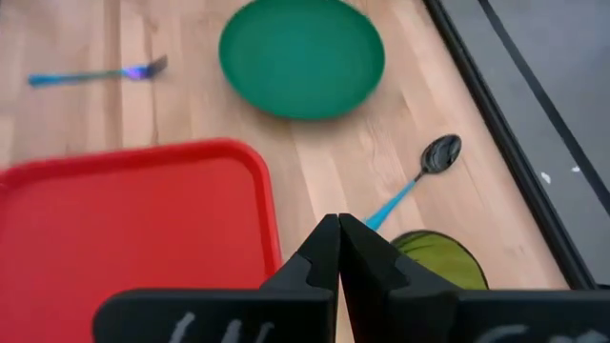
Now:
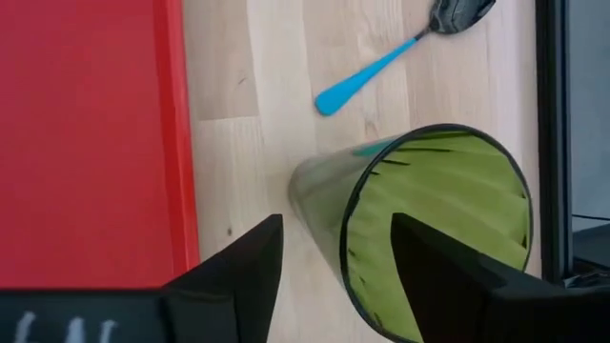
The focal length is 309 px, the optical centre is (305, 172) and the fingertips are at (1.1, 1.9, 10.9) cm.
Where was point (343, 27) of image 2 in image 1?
[366, 182]
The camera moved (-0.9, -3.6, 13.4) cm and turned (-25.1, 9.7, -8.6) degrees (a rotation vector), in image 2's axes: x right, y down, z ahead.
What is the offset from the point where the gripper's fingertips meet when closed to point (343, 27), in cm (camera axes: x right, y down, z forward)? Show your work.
Match in image 1: (366, 182)
Lens distortion: small
Corrected for the turn = (366, 182) rotated by (25.1, -9.7, 8.6) degrees = (323, 47)
Disparity in x = 323 - 343 = -20 px
Pixels from centre = 323 - 305 = 18 px
Depth = (focal length · move right - pixels from centre · move ahead) / disparity = (309 · (-0.9) - 18 · 13.4) / (-20) = (-278.1 - 241.2) / (-20) = -519.3 / (-20) = 26.0 cm
Right of the camera = (x - centre x) · depth / focal length = (343 - 305) · 26.0 / 309 = 3.2 cm
Down from the camera = (y - centre y) · depth / focal length = (27 - 172) · 26.0 / 309 = -12.2 cm
From the fingertips = (right, down, depth) - fingertips = (3.2, -12.2, 26.0) - (1.1, 1.9, 10.9) = (2.1, -14.1, 15.1) cm
Is that point where the fingertips would close? no
